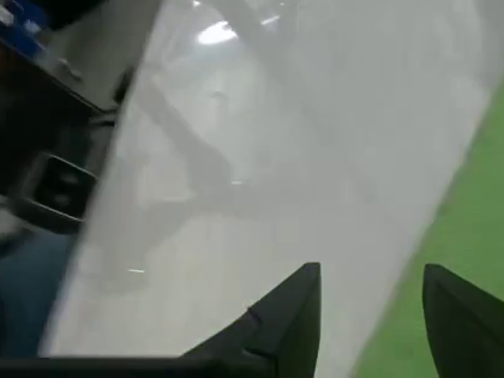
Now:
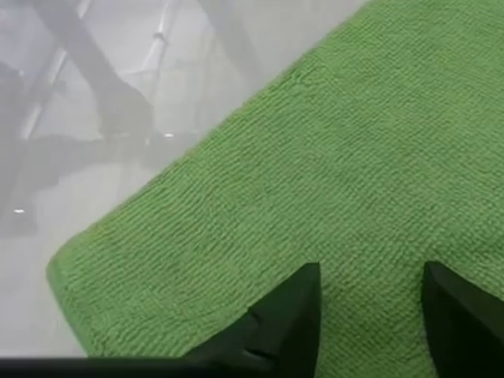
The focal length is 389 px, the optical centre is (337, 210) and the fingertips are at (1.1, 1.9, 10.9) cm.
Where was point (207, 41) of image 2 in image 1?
[260, 97]
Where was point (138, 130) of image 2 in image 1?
[220, 185]
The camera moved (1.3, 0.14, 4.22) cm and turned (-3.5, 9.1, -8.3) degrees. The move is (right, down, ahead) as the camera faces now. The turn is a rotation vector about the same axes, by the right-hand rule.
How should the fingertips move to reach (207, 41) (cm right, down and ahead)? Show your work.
Match in image 1: (260, 97)
Lens distortion: small
Without the rotation = (260, 97) rotated by (3.5, -9.1, 8.3) degrees = (211, 50)
Parallax in y = 50 - 41 = 9 px, too small to triangulate
Depth by eye ≈ 19.4 cm
Right of the camera = (x - centre x) · depth / focal length = (207 - 337) · 19.4 / 389 = -6.5 cm
Down from the camera = (y - centre y) · depth / focal length = (41 - 210) · 19.4 / 389 = -8.4 cm
Offset = (right, down, depth) - fingertips = (-6.5, -8.4, 19.4) - (1.1, 1.9, 10.9) = (-7.6, -10.3, 8.5) cm
Between the fingers? no
